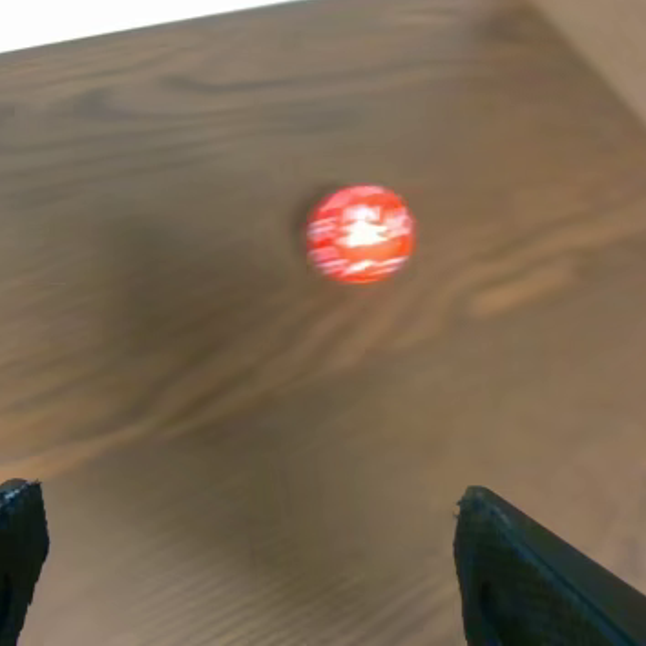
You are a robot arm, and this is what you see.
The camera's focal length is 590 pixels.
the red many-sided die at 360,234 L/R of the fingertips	right
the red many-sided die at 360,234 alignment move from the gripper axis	7.5 centimeters right; 4.2 centimeters down
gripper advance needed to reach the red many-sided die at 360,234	30.4 centimeters
